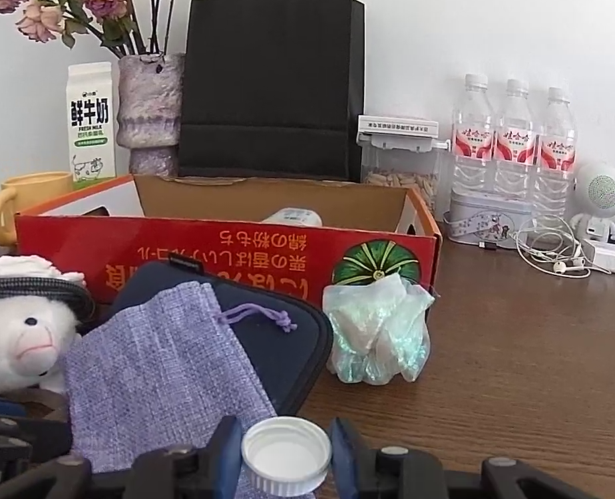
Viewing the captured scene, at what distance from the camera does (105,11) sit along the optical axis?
0.622 metres

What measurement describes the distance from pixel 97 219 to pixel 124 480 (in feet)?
0.968

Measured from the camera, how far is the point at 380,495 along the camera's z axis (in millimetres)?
89

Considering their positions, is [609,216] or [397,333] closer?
[397,333]

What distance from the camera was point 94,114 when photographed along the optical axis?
2.271 ft

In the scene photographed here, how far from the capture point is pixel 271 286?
0.345m

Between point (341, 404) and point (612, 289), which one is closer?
point (341, 404)

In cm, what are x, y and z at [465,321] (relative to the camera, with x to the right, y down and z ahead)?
(12.5, 5.5, 37.4)

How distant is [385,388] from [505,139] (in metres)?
0.506

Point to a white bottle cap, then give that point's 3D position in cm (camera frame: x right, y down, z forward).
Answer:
[286,455], at (-0.5, 5.4, 12.3)

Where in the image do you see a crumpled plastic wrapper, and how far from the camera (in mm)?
(379, 337), 251 mm

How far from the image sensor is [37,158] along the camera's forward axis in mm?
945

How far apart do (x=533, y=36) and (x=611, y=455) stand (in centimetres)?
64.0

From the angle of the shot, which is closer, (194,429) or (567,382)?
(194,429)

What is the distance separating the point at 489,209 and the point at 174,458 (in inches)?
22.87

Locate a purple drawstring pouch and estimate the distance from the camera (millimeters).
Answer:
[180,357], 220 millimeters

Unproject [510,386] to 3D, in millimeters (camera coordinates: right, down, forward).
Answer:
(126, 81, 278)

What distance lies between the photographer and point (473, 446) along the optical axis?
0.724 feet

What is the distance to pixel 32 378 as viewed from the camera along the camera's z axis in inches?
8.60

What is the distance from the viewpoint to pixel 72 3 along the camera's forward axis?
684mm
